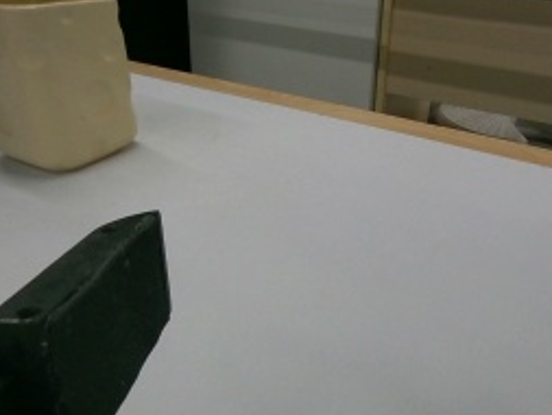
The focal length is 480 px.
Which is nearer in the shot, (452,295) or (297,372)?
(297,372)

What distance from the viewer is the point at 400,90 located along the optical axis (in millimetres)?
1461

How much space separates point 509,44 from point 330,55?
54.3 cm

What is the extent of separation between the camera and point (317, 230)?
0.279 m

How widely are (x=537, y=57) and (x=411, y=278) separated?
1.217 metres

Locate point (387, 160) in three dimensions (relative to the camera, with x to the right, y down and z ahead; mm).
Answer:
(87, -36, 361)

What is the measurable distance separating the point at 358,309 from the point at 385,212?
0.091 metres

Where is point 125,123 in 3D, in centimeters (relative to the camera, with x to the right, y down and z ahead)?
(-11.0, -6.3, 36.6)

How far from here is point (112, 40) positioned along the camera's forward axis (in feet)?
1.097

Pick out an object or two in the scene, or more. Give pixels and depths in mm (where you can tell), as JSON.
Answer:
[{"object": "table", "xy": [361, 269], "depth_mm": 245}, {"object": "cup", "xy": [44, 73], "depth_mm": 308}, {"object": "wooden strip", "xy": [524, 156]}]

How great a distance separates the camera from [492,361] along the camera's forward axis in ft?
0.621

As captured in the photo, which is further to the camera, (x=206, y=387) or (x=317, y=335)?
(x=317, y=335)

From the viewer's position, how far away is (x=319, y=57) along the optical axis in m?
1.532

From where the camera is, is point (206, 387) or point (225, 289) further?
point (225, 289)

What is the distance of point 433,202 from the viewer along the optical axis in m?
0.305

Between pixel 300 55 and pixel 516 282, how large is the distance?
1.444 meters

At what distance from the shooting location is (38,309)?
6.5 centimetres

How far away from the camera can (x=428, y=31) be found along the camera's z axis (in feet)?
4.355
